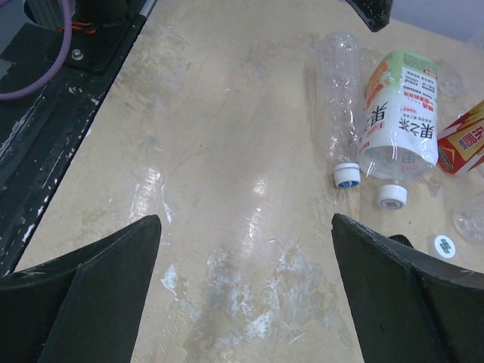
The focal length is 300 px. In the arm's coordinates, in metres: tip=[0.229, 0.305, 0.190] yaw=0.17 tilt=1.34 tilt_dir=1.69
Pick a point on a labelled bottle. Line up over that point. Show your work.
Labelled bottle: at (397, 151)
Where the gripper would land: (211, 278)
Offset right in the image ≈ 0.198 m
Offset up in the image ≈ 0.135 m
Image right, in the arm's axes = (cos(yaw), sin(yaw)) = (cos(0.17), sin(0.17)) = (0.986, 0.169)
Image up, in the arm's axes = (-sin(yaw), cos(yaw)) = (-0.169, 0.986)
Move = offset right × image right + offset up × image up = 0.198 × (0.986, 0.169) + 0.135 × (-0.169, 0.986) = (0.172, 0.167) m
Target = tip + move = (0.229, 0.305) + (0.172, 0.167) = (0.401, 0.472) m
Length of the move = √(0.172² + 0.167²) = 0.240 m
Lined up to begin with (within 0.02 m)? 0.240 ≥ 0.02, so no
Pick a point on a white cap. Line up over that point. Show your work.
White cap: at (346, 172)
Where the gripper would land: (211, 278)
Offset right in the image ≈ 0.151 m
Offset up in the image ≈ 0.121 m
Image right, in the arm's axes = (cos(yaw), sin(yaw)) = (cos(0.17), sin(0.17)) = (0.986, 0.169)
Image up, in the arm's axes = (-sin(yaw), cos(yaw)) = (-0.169, 0.986)
Move = offset right × image right + offset up × image up = 0.151 × (0.986, 0.169) + 0.121 × (-0.169, 0.986) = (0.128, 0.145) m
Target = tip + move = (0.229, 0.305) + (0.128, 0.145) = (0.357, 0.450) m
Length of the move = √(0.128² + 0.145²) = 0.193 m
Lined up to begin with (within 0.02 m)? 0.193 ≥ 0.02, so no
